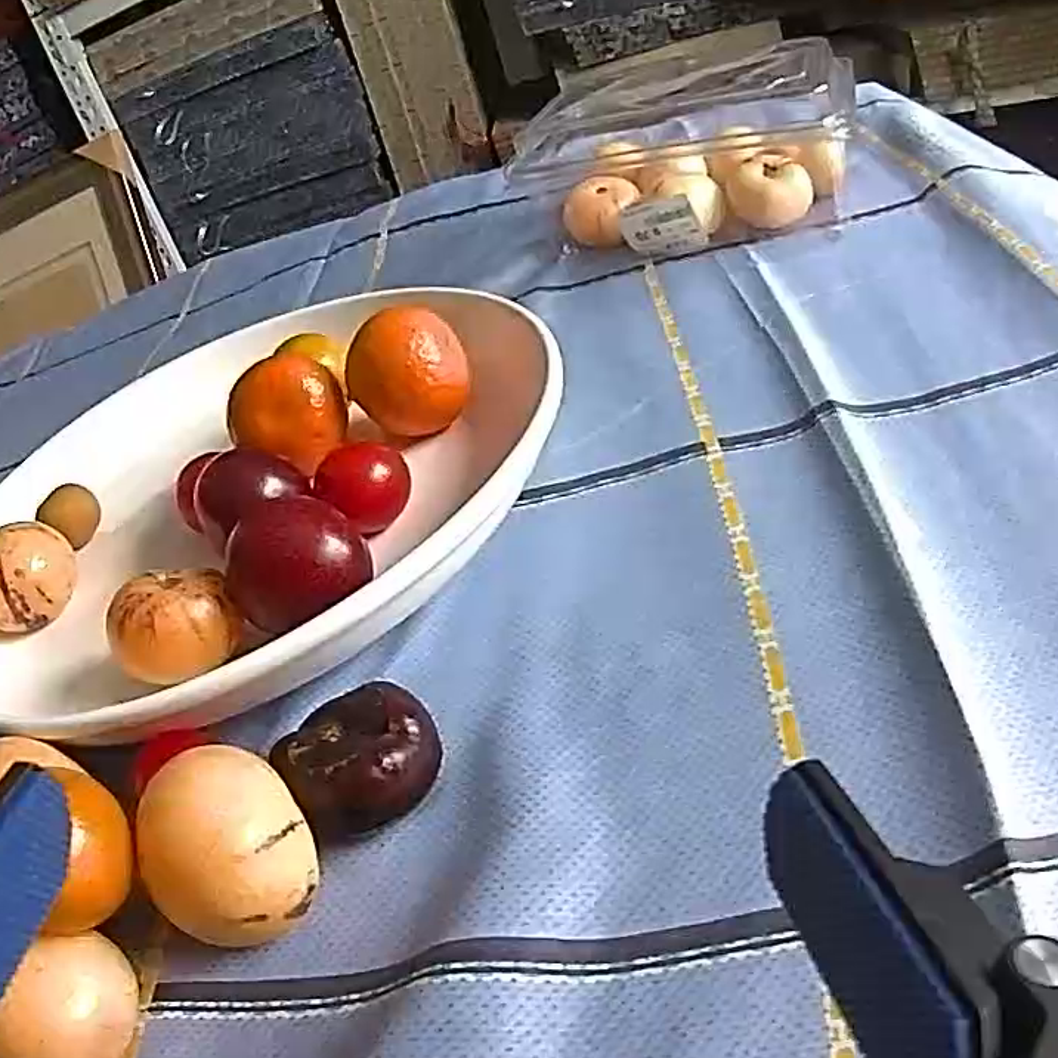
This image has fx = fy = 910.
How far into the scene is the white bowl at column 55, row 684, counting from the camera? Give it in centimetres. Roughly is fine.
Estimated at 29cm.
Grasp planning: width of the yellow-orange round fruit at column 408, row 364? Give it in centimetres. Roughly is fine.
Something like 5cm.
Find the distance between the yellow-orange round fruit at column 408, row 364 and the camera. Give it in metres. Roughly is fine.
Close to 0.31m.
